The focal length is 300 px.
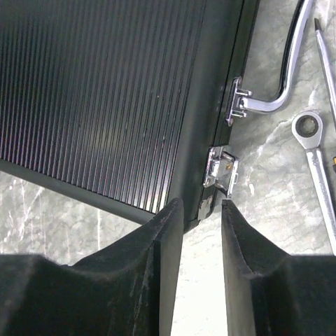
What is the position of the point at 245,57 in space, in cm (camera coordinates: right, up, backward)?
(5.7, 8.1, -21.5)

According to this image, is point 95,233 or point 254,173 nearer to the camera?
point 254,173

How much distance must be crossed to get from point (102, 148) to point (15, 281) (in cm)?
19.4

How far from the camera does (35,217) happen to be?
0.362m

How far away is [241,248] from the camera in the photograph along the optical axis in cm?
8.2

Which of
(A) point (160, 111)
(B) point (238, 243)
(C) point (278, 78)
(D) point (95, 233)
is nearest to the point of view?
(B) point (238, 243)

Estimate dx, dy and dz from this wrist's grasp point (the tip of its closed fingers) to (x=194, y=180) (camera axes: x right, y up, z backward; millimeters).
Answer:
(2, 9, -51)

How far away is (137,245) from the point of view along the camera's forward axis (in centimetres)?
8.9

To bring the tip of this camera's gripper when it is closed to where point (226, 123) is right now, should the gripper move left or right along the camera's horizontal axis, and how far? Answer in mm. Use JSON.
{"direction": "right", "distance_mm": 25}

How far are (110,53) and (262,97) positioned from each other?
4.52 inches

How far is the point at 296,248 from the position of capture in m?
0.227

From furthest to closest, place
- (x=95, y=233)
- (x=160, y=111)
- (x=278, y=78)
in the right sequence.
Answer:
(x=95, y=233)
(x=278, y=78)
(x=160, y=111)

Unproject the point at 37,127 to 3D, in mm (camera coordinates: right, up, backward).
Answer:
(-101, 32, -254)

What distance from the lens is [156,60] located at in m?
0.196

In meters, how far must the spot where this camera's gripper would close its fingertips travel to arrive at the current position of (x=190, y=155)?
0.053

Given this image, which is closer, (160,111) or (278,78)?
(160,111)

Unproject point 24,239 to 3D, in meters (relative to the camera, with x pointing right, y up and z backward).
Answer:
(-0.163, -0.082, -0.375)

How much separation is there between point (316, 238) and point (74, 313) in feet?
0.714

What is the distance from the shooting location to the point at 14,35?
0.254 m

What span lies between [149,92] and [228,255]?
14.2 centimetres

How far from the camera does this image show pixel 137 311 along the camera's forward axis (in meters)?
0.063

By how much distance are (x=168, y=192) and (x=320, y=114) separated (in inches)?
4.87

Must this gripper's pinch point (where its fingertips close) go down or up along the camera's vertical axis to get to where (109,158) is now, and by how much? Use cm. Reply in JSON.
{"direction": "up", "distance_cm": 2.5}

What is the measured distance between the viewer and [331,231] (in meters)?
0.209

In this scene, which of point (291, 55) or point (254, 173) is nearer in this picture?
point (291, 55)

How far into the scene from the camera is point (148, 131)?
0.205 metres

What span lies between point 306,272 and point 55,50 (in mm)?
246
